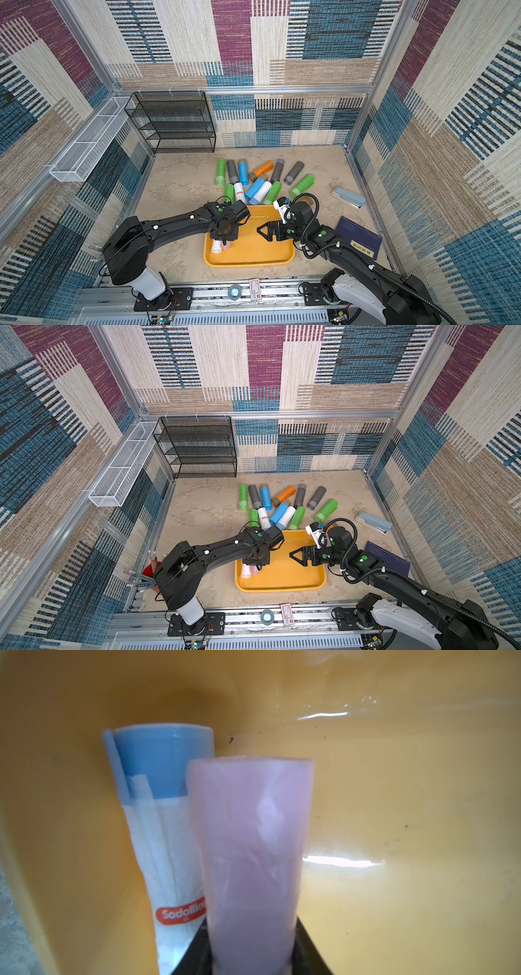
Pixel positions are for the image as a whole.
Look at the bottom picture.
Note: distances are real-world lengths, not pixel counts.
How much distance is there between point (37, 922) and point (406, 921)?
0.207 metres

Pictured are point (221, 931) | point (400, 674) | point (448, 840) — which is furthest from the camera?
point (448, 840)

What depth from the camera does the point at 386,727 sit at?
3.98 inches

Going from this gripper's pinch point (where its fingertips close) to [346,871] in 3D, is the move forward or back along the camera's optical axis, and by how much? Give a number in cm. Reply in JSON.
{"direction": "forward", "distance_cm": 3.1}

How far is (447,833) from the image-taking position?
4.47 inches

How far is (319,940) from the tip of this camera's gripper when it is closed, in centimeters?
8.6

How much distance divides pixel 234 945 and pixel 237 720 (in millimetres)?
101

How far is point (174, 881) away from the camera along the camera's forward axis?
0.302ft

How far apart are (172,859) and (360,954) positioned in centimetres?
15.9

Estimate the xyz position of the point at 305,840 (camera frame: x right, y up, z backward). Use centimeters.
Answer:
(3.6, -2.0, -12.1)

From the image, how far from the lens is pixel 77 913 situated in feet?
0.264

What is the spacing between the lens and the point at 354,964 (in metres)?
0.146

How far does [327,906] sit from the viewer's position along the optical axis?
13.5 cm

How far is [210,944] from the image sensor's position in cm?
7.1

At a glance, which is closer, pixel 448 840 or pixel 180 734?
pixel 180 734

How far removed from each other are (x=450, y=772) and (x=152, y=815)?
16.3cm

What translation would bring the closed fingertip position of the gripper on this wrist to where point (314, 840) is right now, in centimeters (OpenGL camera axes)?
(4.2, 2.9, -2.8)

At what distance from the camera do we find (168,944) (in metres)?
0.097

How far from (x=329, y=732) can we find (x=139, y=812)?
0.107 m

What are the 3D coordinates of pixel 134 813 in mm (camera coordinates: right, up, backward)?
(-52, -2, -81)

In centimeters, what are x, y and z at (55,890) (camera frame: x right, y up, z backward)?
(-7.8, -3.2, -7.3)

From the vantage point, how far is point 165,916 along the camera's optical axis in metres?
0.093

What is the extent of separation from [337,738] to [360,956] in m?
0.157

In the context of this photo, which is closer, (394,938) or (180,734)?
(180,734)

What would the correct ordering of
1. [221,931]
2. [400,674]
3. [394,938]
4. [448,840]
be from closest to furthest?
[221,931] < [400,674] < [448,840] < [394,938]

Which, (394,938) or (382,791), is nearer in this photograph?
(382,791)

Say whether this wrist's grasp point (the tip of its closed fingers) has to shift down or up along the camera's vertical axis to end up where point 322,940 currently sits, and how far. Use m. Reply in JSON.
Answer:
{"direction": "down", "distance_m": 0.048}
